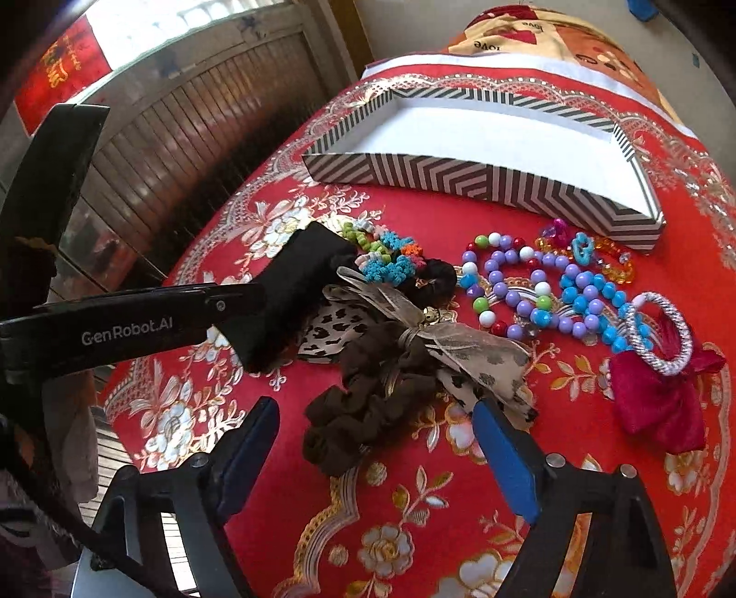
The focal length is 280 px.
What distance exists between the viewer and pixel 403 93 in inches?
12.24

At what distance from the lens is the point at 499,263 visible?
0.16 metres

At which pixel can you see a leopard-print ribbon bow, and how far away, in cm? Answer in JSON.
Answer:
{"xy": [441, 340], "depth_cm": 13.1}

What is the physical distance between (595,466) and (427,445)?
0.310 ft

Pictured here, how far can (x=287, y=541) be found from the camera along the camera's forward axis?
4.70 inches

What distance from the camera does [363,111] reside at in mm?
288

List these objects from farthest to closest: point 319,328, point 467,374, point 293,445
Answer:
point 319,328
point 293,445
point 467,374

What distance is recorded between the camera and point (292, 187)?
0.28 metres

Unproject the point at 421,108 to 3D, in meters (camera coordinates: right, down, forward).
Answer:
(0.073, -0.314, 0.317)

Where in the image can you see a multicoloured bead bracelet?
(386, 257)

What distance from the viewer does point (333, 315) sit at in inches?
6.94

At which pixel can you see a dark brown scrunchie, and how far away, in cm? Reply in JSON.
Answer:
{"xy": [368, 395], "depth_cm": 13.4}

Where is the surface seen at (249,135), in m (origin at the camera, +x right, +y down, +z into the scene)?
(-0.238, -0.376, 0.427)

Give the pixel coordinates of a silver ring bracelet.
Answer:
[663,335]

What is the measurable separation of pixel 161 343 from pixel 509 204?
9.05 inches

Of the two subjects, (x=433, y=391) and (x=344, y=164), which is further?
(x=344, y=164)

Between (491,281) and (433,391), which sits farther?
(491,281)

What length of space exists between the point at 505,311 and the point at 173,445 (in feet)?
0.83

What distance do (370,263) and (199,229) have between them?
0.42 m

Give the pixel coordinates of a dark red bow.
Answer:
(658, 405)

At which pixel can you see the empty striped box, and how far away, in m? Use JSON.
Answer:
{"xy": [460, 177], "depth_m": 0.186}

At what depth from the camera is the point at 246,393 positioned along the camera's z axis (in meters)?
0.17

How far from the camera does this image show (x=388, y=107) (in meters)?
0.32
